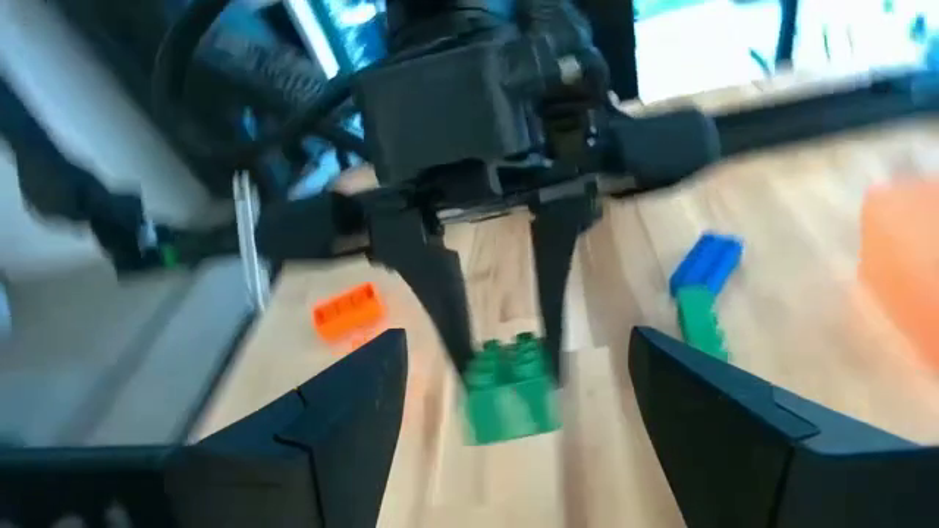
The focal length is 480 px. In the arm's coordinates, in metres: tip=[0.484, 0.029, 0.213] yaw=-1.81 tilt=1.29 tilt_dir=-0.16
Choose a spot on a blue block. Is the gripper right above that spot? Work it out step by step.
Blue block: pixel (709, 264)
Where the gripper would land: below the image
Offset right in the image ≈ 0.127 m
Offset up in the image ≈ 0.221 m
Image right, in the arm's axes = (cos(yaw), sin(yaw)) = (cos(-1.81), sin(-1.81)) = (-0.237, -0.972)
Image up, in the arm's axes = (-sin(yaw), cos(yaw)) = (0.972, -0.237)
Move = offset right × image right + offset up × image up = 0.127 × (-0.237, -0.972) + 0.221 × (0.972, -0.237) = (0.185, -0.176) m
Target = tip + move = (0.484, 0.029) + (0.185, -0.176) = (0.669, -0.147) m
Length of the move = √(0.185² + (-0.176)²) = 0.255 m
Lined up (within 0.02 m)? 0.255 ≥ 0.02, so no
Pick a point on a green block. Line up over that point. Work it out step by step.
Green block: pixel (702, 332)
Where the gripper would land: below the image
Offset right in the image ≈ 0.096 m
Offset up in the image ≈ 0.150 m
Image right, in the arm's axes = (cos(yaw), sin(yaw)) = (cos(-1.81), sin(-1.81)) = (-0.237, -0.972)
Image up, in the arm's axes = (-sin(yaw), cos(yaw)) = (0.972, -0.237)
Move = offset right × image right + offset up × image up = 0.096 × (-0.237, -0.972) + 0.150 × (0.972, -0.237) = (0.123, -0.129) m
Target = tip + move = (0.484, 0.029) + (0.123, -0.129) = (0.607, -0.100) m
Length of the move = √(0.123² + (-0.129)²) = 0.178 m
Lined up before moving (within 0.02 m)? 0.178 ≥ 0.02, so no
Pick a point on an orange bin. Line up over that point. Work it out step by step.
Orange bin: pixel (898, 272)
Where the gripper would land: below the image
Offset right in the image ≈ 0.220 m
Offset up in the image ≈ 0.161 m
Image right, in the arm's axes = (cos(yaw), sin(yaw)) = (cos(-1.81), sin(-1.81)) = (-0.237, -0.972)
Image up, in the arm's axes = (-sin(yaw), cos(yaw)) = (0.972, -0.237)
Move = offset right × image right + offset up × image up = 0.220 × (-0.237, -0.972) + 0.161 × (0.972, -0.237) = (0.104, -0.252) m
Target = tip + move = (0.484, 0.029) + (0.104, -0.252) = (0.588, -0.223) m
Length of the move = √(0.104² + (-0.252)²) = 0.273 m
Lined up before moving (within 0.02 m)? 0.273 ≥ 0.02, so no
